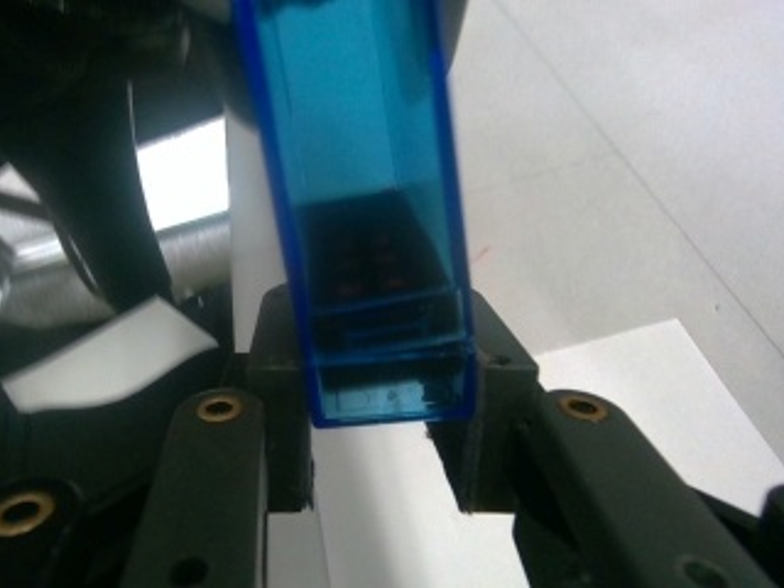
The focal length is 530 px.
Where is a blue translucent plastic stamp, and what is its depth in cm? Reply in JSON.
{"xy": [403, 278], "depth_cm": 7.8}
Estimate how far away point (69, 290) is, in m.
1.289
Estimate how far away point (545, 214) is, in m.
0.244
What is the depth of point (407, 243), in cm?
7.7
